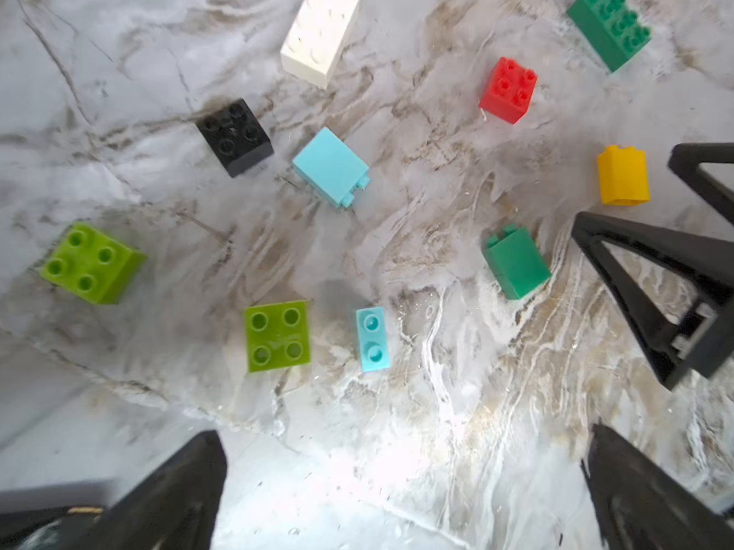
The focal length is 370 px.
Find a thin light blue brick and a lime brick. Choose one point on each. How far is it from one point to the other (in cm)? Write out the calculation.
Thin light blue brick: pixel (373, 338), depth ≈ 20.4 cm
Lime brick: pixel (279, 335), depth ≈ 19.3 cm
Offset across the image ≈ 4.9 cm
Depth offset = 20.4 - 19.3 = 1.1 cm
Total distance = √(offset across the image² + depth offset²) = √(4.9² + 1.1²) = 5.0 cm
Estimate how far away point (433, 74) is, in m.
0.279
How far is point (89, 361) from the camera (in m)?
0.206
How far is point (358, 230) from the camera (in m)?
0.250
